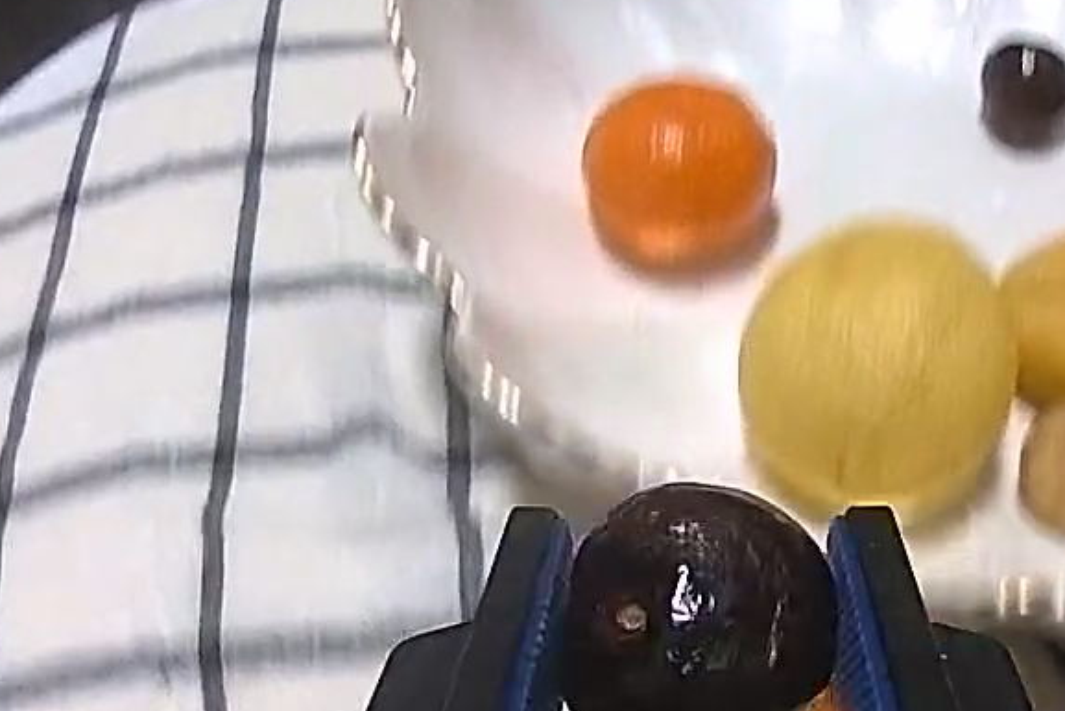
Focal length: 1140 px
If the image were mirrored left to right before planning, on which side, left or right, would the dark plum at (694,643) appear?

left

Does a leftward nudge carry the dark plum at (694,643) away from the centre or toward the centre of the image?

toward the centre

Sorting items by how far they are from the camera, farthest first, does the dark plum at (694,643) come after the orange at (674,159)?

yes

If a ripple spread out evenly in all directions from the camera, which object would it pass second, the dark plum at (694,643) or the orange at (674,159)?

the orange

